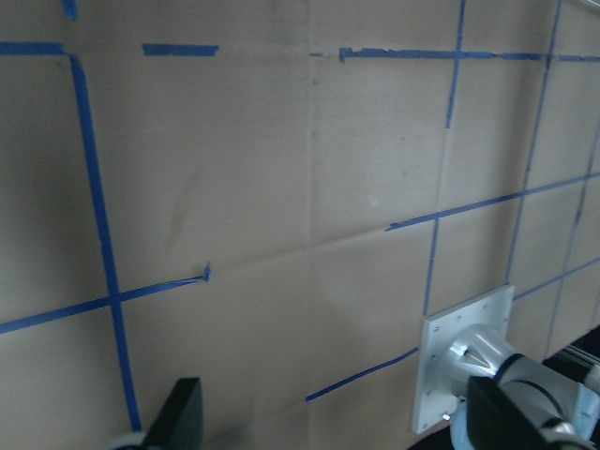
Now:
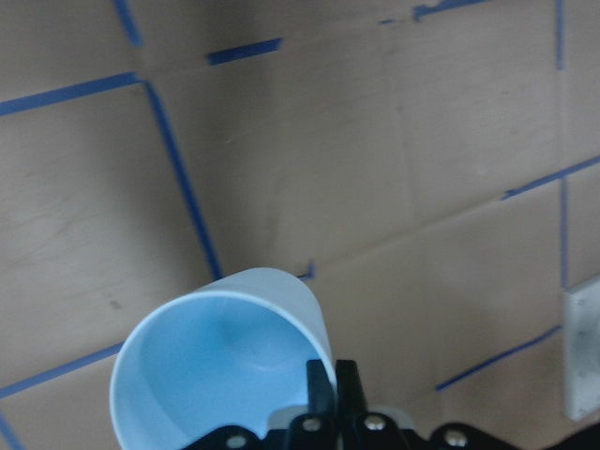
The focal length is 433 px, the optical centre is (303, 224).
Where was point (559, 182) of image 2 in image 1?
[433, 222]
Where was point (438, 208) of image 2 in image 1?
[333, 230]
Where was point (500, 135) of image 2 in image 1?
[393, 175]
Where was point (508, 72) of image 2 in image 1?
[407, 122]
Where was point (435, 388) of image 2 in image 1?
[305, 399]
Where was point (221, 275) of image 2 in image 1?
[112, 267]
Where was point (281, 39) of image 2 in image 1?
[219, 47]
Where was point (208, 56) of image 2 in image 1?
[143, 46]
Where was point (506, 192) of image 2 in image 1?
[391, 224]
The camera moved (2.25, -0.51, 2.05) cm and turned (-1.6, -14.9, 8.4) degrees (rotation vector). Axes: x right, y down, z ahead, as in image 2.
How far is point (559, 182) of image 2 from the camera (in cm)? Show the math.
Same point in image 1: (433, 222)
Lens distortion: small
Corrected for the turn = (433, 222) rotated by (1.6, 14.9, -8.4) degrees = (566, 179)
Disparity in x = 566 - 559 = 7 px, too small to triangulate
Depth ≈ 60.1 cm
